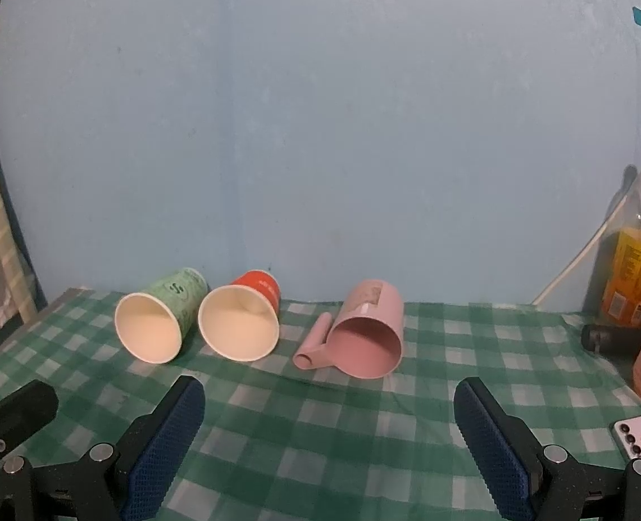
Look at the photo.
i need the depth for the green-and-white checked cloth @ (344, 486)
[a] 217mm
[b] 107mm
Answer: a
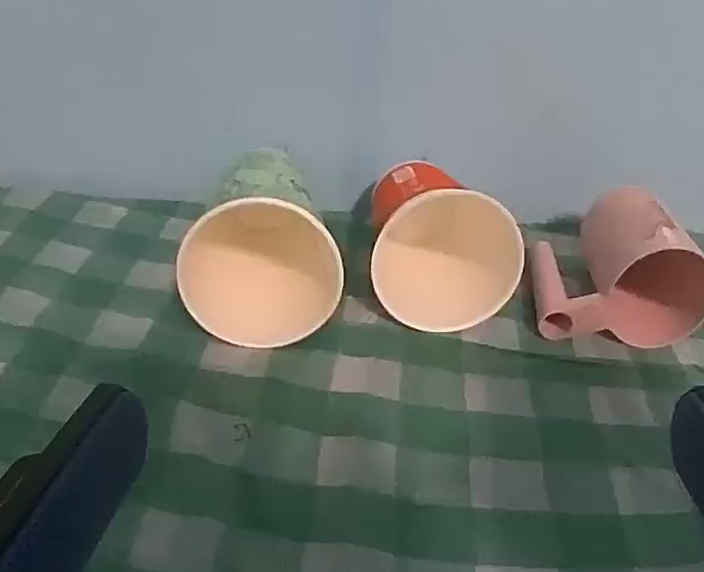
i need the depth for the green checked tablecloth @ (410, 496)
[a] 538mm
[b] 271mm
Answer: b
